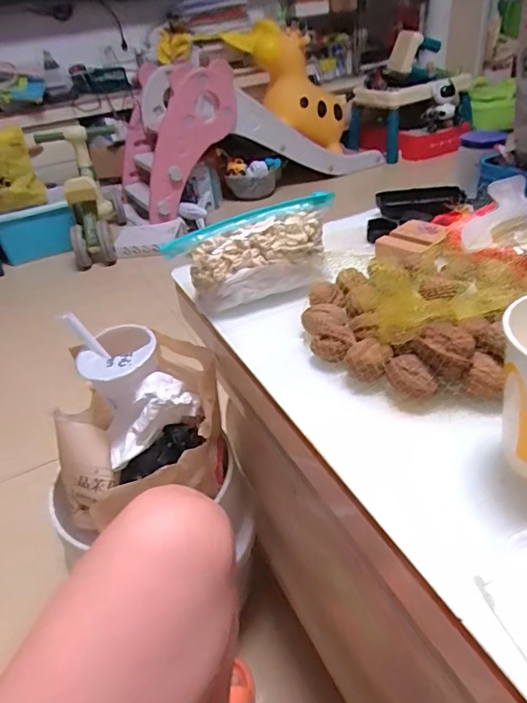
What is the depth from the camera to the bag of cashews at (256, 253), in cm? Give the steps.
Opposite edges: (159, 249), (333, 194)
Real size across the line of sight ≈ 18.9 cm
Size in pixels = sqrt((333 - 159)^2 + (249 - 194)^2) = 182 px
Focal length ≈ 480 px
Depth = focal length * real size / size in pixels = 480 * 18.9 / 182 = 49.8 cm
